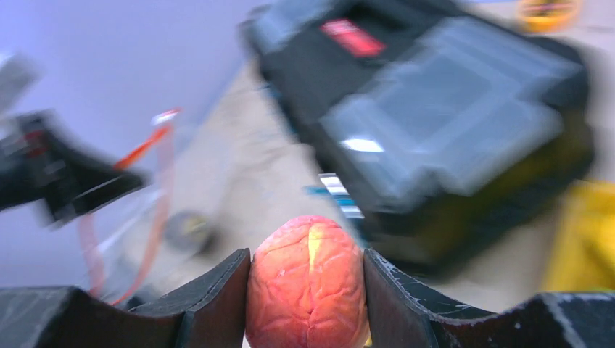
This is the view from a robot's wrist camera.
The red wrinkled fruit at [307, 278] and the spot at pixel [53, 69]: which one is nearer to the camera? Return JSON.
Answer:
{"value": "red wrinkled fruit at [307, 278]"}
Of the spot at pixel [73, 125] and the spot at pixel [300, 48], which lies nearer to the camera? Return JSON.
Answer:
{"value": "spot at pixel [300, 48]"}
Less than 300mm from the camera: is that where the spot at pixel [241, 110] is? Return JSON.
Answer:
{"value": false}
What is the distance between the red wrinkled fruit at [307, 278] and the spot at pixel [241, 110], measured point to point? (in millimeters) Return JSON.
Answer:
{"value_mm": 641}
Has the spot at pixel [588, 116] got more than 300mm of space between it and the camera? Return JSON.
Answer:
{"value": false}
